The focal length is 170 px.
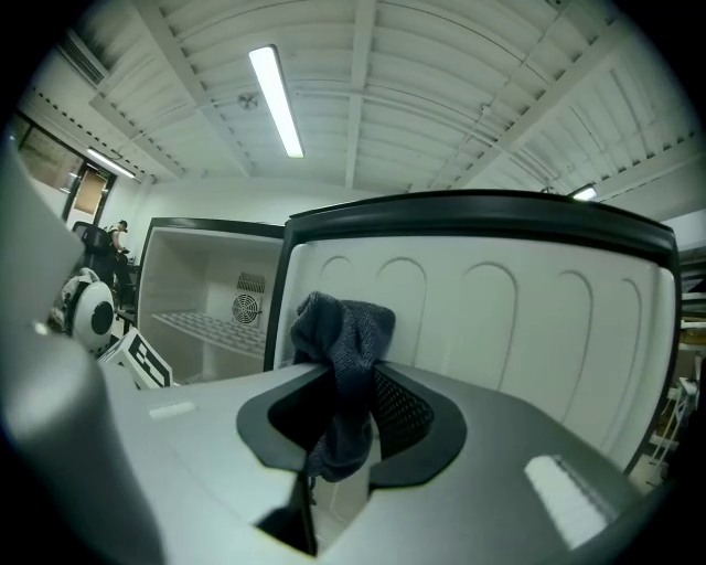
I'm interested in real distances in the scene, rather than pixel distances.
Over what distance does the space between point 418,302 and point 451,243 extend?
49 mm

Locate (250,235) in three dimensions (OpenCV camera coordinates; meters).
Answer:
(-0.164, -0.069, 0.233)

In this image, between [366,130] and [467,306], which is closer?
[467,306]

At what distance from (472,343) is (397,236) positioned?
94 mm

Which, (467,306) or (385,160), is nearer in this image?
(467,306)

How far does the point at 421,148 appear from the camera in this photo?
5.287 feet

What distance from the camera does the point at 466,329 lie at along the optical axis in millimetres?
96

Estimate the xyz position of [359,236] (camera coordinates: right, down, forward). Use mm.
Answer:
(3, -37, 143)

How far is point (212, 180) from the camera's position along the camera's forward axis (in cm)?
223.9

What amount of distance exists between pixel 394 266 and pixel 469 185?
8.437 feet

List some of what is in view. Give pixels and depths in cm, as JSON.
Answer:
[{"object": "fridge door", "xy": [496, 297], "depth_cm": 8.8}]

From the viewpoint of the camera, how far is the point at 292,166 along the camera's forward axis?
7.148 ft

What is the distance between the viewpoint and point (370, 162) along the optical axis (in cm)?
202.1

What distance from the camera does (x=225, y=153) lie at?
1.80 metres

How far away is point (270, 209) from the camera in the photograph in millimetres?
2291

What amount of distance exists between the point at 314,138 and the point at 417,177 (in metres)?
1.50

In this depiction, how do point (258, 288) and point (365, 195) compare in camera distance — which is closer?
point (258, 288)

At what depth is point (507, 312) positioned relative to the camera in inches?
3.28
